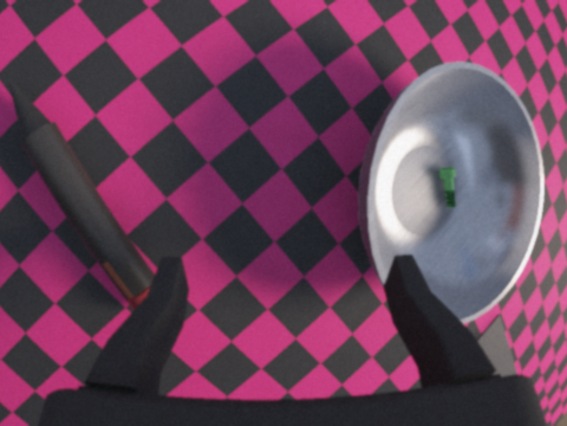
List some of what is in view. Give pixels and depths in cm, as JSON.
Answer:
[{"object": "marker", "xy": [82, 201], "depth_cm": 12.7}, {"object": "bowl", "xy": [486, 182], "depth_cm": 20.1}, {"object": "bolt", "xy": [448, 185], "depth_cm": 19.2}]

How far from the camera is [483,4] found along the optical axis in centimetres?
20.2

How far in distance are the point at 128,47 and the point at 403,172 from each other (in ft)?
0.485

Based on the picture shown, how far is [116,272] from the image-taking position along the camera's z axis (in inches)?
5.32

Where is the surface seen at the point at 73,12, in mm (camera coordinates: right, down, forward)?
(-91, -90, 128)

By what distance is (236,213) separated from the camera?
16.6 cm

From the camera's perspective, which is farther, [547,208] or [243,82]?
[547,208]

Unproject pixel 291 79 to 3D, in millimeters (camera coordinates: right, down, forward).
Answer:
(4, -62, 166)

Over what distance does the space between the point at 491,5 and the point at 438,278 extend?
0.193 metres

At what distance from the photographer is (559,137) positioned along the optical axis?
24.6 cm

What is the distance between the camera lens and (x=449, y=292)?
0.611ft

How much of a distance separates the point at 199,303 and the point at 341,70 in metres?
0.133

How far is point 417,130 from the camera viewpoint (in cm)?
18.7

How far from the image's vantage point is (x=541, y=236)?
25.0cm

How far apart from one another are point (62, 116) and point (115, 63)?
33 millimetres

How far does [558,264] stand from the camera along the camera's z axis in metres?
0.267
